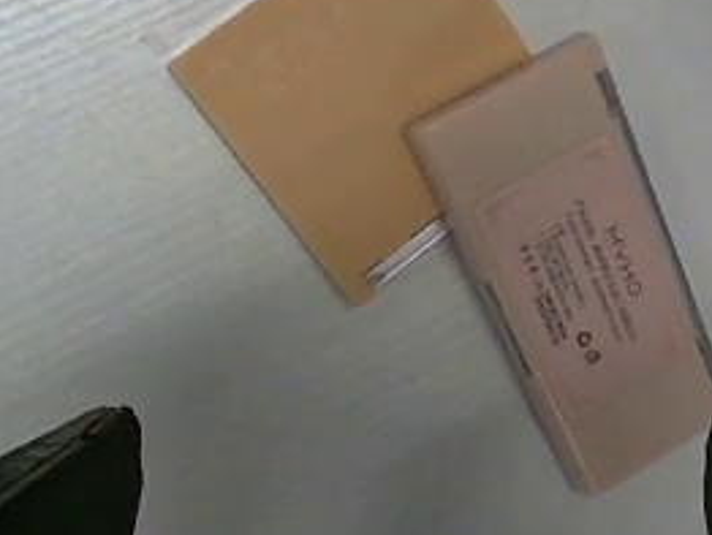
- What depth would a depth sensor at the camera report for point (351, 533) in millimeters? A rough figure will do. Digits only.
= 261
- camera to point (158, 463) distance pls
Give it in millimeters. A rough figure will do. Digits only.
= 250
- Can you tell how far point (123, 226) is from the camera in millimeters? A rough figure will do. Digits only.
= 241
